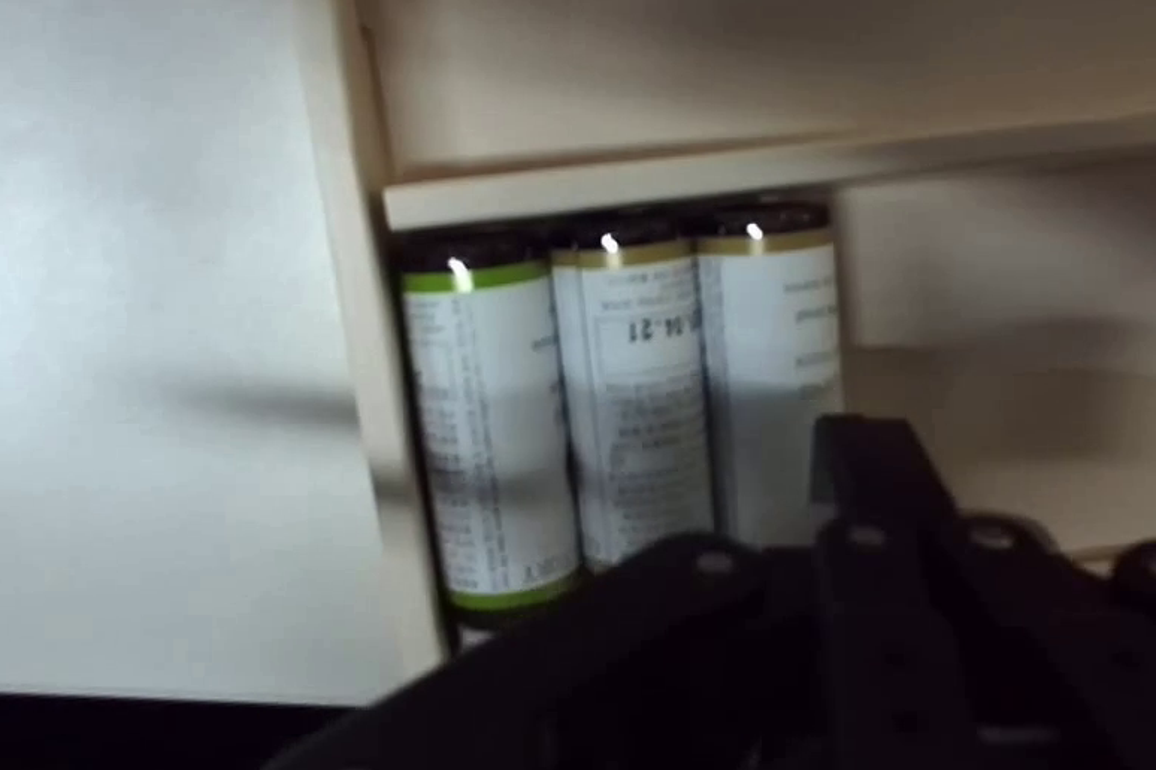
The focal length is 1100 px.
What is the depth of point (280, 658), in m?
0.197
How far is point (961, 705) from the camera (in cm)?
9.2
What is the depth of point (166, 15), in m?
0.172
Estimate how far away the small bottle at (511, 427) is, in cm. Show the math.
True size ≈ 2.3 cm
Edge pixels: (420, 438), (563, 421)
Size in the image = sqrt((563 - 420)^2 + (438 - 421)^2) = 144 px
Distance = focal length * true size / size in the image = 1100 * 2.3 / 144 = 17.6 cm
